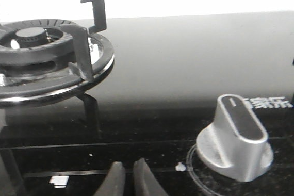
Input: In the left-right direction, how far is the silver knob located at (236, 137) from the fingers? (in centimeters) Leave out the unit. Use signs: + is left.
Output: -5.5
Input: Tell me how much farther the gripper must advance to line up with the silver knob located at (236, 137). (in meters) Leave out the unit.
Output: 0.018
